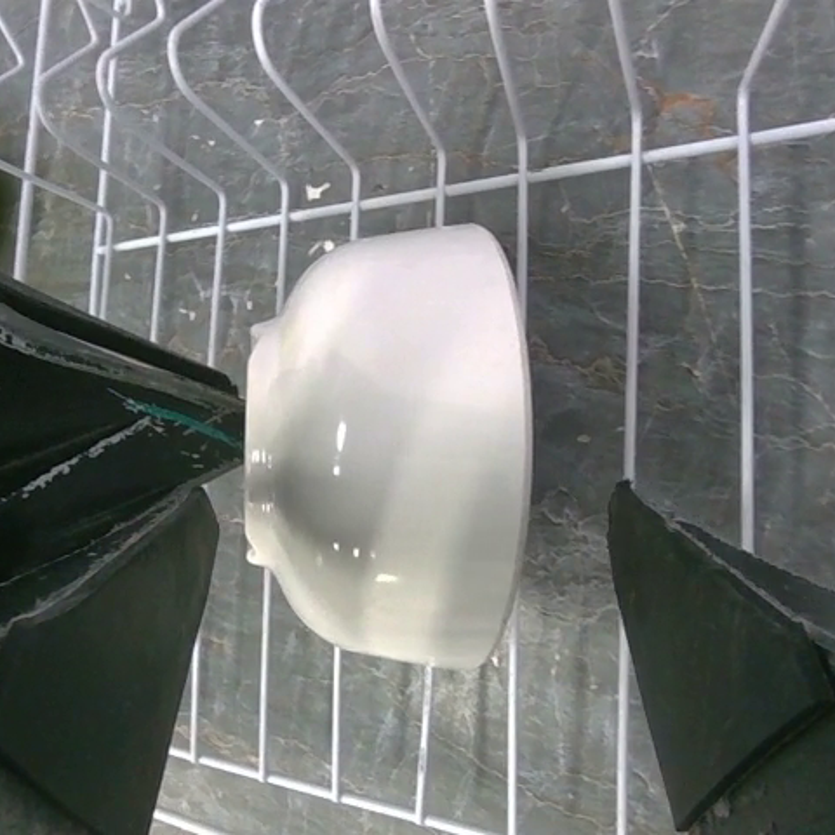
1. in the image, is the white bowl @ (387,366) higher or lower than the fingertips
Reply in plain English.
The white bowl @ (387,366) is higher in the image.
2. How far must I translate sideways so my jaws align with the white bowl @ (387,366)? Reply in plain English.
I'd say 0.4 centimetres left.
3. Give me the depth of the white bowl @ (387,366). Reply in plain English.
Estimated at 15.0 centimetres.
